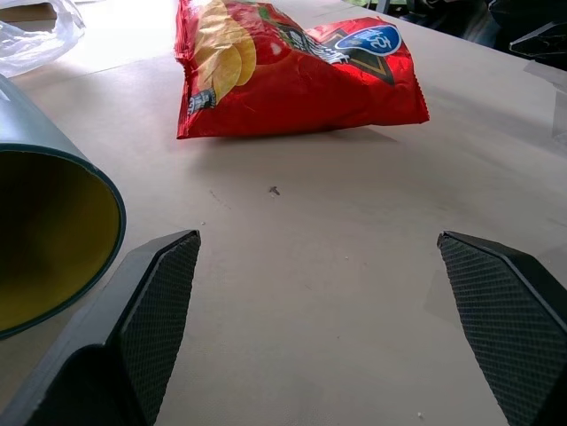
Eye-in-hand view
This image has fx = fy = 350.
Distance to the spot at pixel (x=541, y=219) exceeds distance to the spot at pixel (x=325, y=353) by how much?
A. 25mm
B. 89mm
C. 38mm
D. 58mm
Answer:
B
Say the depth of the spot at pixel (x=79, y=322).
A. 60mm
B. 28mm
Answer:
A
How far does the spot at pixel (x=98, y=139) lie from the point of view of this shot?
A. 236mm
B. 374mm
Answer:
A
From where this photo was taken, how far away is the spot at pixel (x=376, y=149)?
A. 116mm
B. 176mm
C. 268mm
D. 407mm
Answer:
C
